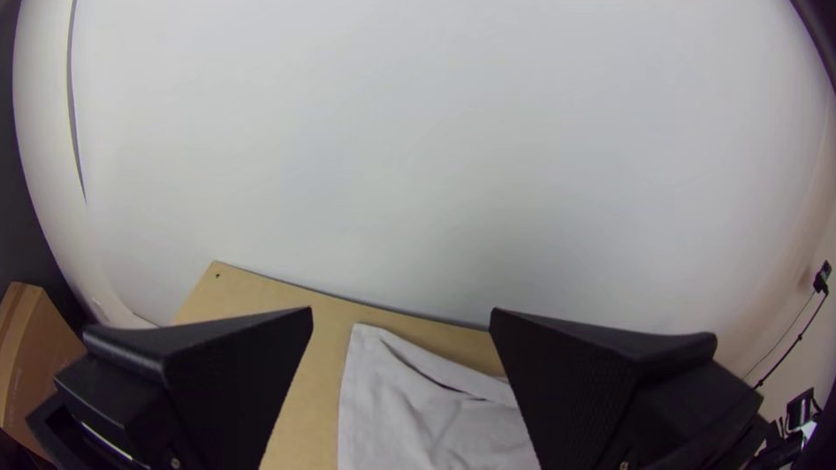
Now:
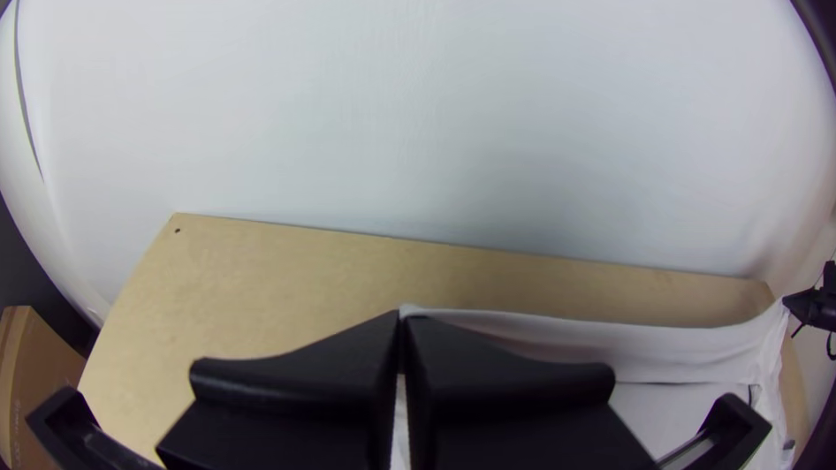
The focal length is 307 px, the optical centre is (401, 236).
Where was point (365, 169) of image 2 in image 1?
[346, 263]
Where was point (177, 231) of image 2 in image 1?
[217, 275]
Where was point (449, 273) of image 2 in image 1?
[388, 331]
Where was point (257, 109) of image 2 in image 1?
[285, 218]
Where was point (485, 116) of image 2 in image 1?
[420, 244]
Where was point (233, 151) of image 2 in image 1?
[265, 236]
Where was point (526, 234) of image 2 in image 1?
[446, 311]
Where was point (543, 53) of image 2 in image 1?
[461, 211]
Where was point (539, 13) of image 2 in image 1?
[461, 187]
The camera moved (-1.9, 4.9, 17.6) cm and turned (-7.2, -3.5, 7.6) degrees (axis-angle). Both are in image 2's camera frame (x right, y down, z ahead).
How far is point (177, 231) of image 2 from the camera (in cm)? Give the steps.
Same point in image 1: (217, 275)
Lens distortion: too large to triangulate
Depth ≈ 25.6 cm
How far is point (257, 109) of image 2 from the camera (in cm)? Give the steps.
Same point in image 1: (285, 218)
Lens distortion: too large to triangulate
Depth ≈ 21.2 cm
